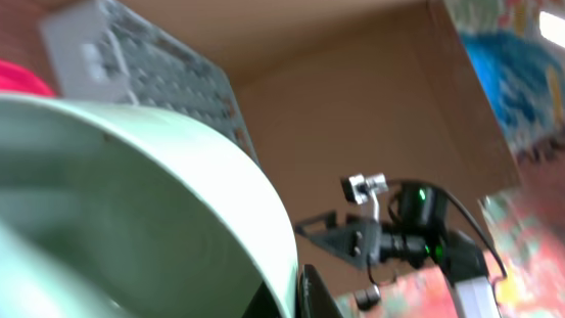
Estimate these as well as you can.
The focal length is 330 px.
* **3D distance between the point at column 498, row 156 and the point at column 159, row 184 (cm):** 104
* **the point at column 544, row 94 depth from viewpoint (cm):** 199
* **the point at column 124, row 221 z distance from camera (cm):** 13
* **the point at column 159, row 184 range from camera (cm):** 13
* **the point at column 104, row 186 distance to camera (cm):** 13
